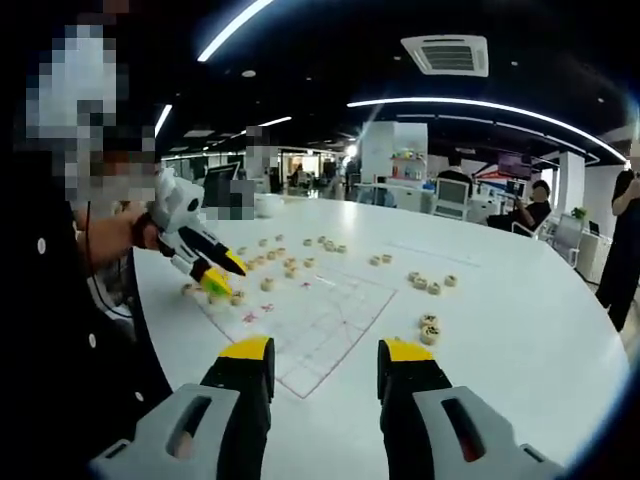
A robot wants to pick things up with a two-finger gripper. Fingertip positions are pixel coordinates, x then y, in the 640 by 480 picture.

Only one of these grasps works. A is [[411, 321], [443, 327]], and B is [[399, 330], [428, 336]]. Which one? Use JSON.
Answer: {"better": "A", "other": "finger_hits_object"}

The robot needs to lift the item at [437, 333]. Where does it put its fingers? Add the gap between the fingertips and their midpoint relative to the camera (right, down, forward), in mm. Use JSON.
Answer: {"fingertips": [[412, 328], [444, 331]], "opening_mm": 47, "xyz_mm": [135, 118, 237]}

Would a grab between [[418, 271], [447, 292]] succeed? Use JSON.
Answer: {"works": false, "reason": "slips"}

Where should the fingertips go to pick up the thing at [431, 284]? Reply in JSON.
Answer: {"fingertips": [[404, 276], [443, 292]]}

